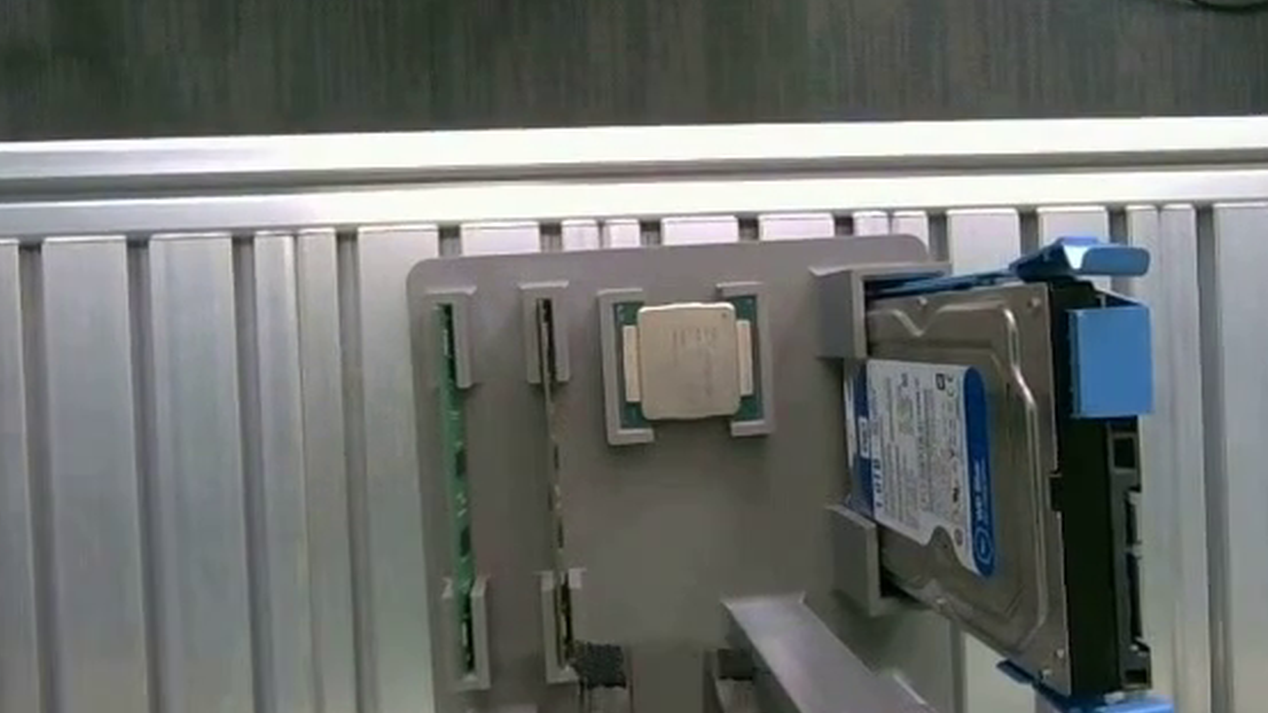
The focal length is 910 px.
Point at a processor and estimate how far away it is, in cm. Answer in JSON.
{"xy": [682, 358], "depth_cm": 34.3}
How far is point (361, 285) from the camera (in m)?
0.352
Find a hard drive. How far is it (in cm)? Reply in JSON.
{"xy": [957, 464], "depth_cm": 26.4}
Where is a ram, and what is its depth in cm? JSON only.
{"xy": [556, 487], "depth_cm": 34.6}
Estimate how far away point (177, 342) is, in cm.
34.6
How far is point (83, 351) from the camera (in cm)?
34.3
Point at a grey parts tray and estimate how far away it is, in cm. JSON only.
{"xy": [647, 535], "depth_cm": 35.4}
